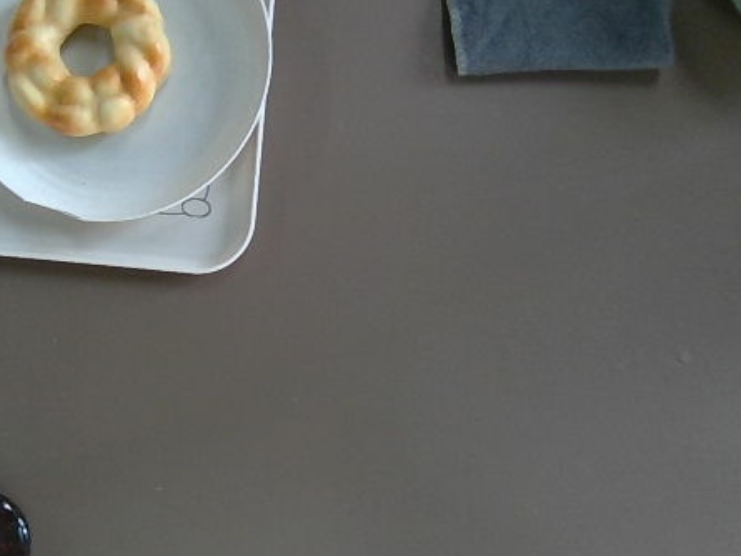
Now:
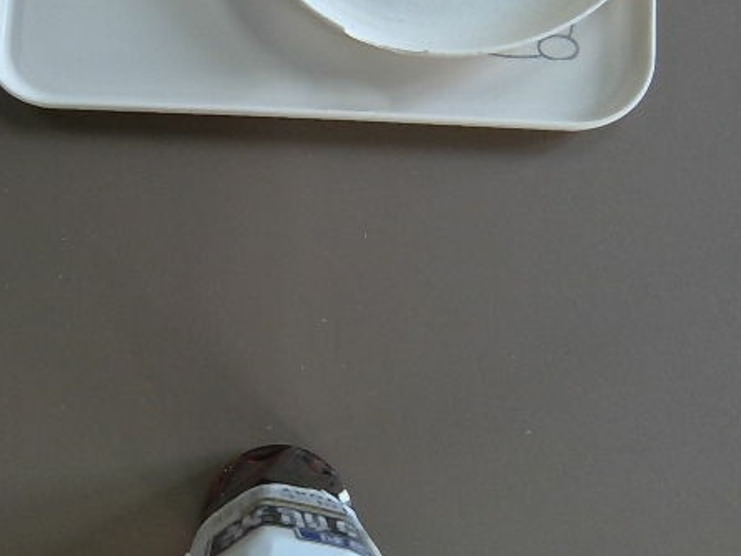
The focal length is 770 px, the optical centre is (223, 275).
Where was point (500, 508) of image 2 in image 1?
[135, 542]
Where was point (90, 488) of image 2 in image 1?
out of view
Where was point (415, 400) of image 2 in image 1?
[81, 462]
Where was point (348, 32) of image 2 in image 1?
[33, 200]
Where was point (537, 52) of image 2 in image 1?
[181, 210]
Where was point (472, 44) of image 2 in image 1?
[126, 207]
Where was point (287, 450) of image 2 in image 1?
out of view
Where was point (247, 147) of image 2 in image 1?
out of view
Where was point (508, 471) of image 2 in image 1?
[143, 516]
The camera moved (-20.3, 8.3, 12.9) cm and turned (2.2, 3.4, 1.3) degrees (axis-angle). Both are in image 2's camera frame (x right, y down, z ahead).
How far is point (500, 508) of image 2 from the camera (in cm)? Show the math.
Same point in image 1: (135, 542)
Lens distortion: small
Corrected for the turn = (135, 542) rotated by (-2.2, -3.4, -1.3) degrees = (93, 581)
Disparity in x = 93 - 500 = -407 px
Pixels from centre = 93 - 223 = -130 px
Depth = (focal length × move right - pixels from centre × move ahead) / disparity = (770 × (-20.3) - (-130) × 12.9) / (-407) = (-15631 - (-1677)) / (-407) = -13954 / (-407) = 34.3 cm
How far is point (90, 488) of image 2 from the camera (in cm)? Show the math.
Same point in image 1: out of view, so can't triangulate
Estimated depth ≈ 35.4 cm
